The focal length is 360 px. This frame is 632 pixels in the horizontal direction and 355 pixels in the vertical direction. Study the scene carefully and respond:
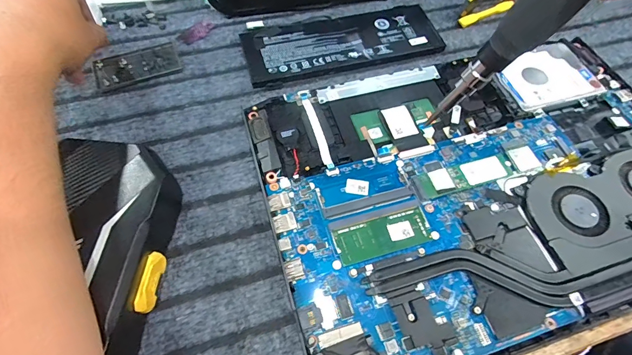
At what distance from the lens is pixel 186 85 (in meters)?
0.35

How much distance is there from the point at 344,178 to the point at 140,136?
0.18m

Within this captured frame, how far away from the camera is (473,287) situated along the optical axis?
246 mm

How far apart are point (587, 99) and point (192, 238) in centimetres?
37.8

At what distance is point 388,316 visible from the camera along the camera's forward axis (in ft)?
0.77

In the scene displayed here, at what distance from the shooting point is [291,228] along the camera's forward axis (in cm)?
26.4

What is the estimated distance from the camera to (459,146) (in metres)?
0.31

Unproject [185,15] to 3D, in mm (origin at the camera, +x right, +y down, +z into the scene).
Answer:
(-145, -180, 402)

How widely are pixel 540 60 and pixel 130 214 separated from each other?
1.281ft

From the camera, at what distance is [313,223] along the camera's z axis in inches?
10.52

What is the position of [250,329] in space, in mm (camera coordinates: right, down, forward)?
(-44, 103, 246)

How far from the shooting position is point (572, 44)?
14.51 inches

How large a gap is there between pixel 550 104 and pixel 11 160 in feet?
1.32

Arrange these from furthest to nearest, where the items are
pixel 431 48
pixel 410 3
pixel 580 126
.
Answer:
pixel 410 3
pixel 431 48
pixel 580 126

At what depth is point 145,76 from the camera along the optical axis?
355mm

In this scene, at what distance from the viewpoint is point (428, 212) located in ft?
0.90

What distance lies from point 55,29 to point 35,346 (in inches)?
7.59

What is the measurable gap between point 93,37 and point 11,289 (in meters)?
0.21

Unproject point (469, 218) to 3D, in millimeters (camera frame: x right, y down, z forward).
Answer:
(116, 31, 270)

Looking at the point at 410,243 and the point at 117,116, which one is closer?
the point at 410,243

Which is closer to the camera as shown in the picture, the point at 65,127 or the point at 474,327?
the point at 474,327

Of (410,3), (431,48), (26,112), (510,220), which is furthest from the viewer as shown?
(410,3)
